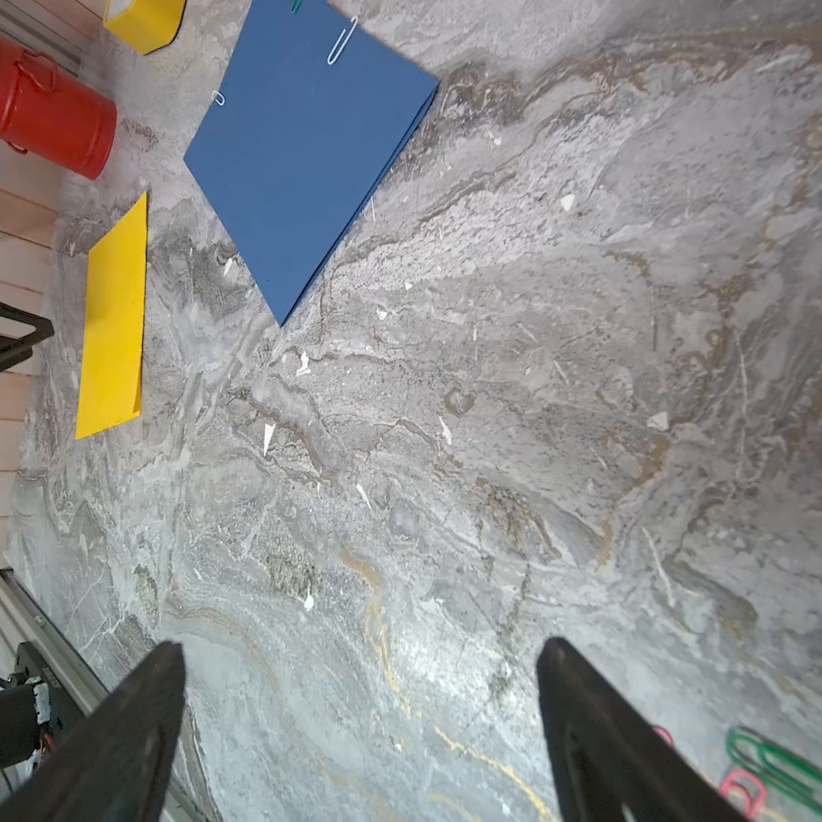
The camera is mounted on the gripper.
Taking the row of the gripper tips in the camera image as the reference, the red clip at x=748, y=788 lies below it.
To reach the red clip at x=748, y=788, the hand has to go right.
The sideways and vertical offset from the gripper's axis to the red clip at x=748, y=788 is 110 millimeters right and 62 millimeters down.
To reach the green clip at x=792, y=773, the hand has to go right.
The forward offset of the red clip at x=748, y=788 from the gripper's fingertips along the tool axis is 10 millimeters.
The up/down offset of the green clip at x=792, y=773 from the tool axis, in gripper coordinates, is 53 millimeters down.
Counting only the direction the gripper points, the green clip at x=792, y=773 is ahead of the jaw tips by 9 millimeters.
